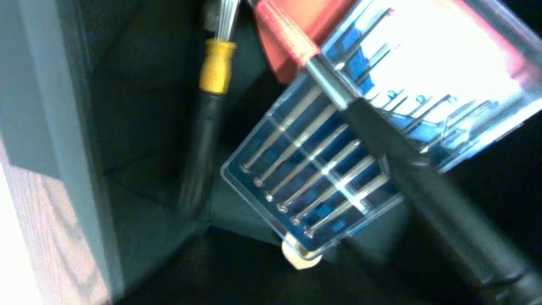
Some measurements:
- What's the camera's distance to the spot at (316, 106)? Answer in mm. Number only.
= 119
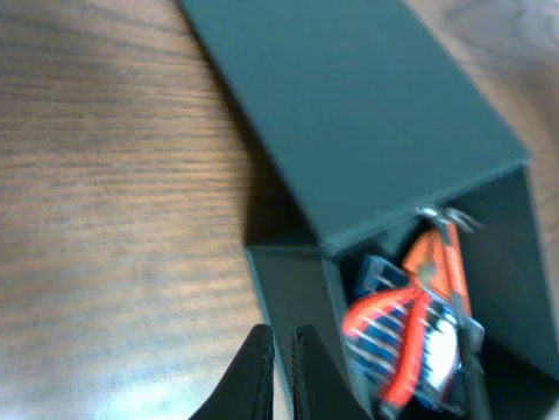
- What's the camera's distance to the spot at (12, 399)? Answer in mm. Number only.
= 169
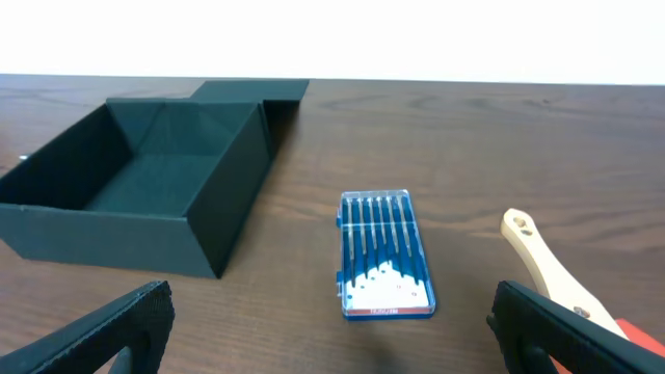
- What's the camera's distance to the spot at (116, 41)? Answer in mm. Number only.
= 645
